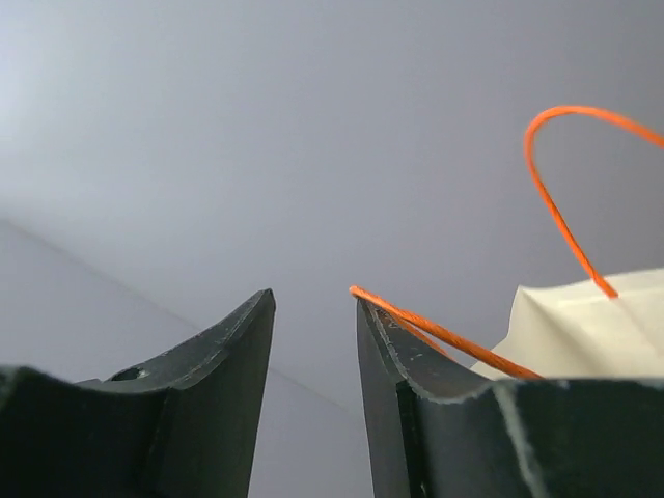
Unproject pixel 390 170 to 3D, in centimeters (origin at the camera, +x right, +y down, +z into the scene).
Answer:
(4.6, -6.3, 31.4)

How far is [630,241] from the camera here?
12.13 inches

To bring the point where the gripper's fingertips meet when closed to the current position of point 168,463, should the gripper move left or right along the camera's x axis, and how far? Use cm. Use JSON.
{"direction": "left", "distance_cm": 1.9}

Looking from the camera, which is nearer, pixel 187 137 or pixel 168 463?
pixel 168 463

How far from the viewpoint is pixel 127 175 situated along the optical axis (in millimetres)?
372

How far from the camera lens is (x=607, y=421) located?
0.03m

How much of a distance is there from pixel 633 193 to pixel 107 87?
1.327 ft

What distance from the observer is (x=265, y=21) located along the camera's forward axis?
0.864 feet

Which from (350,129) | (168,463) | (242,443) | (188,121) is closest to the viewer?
(168,463)

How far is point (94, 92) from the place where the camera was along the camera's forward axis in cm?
32.5

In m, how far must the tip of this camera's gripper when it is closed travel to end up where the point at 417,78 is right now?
0.19

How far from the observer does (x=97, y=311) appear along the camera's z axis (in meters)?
0.44

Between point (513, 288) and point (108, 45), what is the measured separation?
38.2 cm

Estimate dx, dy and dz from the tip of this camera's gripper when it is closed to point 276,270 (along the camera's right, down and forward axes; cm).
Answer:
(-4.9, 0.1, 26.1)

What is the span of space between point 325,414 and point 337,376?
4.9 centimetres

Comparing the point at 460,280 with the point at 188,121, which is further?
the point at 460,280

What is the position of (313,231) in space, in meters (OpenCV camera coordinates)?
(-0.015, -0.018, 0.370)

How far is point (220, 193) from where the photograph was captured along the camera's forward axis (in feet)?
1.20

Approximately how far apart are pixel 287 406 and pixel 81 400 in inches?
18.21

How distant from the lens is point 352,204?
342 mm

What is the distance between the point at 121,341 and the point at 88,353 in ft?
0.11

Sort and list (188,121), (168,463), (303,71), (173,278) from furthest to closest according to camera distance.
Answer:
(173,278) → (188,121) → (303,71) → (168,463)

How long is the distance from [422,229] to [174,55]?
0.23 meters

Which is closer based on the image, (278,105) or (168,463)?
(168,463)

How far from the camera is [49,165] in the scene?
1.261 ft

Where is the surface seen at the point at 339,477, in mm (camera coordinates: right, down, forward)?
(10, 251, 447)

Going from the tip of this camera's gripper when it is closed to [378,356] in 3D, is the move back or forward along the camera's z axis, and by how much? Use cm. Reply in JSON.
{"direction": "back", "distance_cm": 6.1}
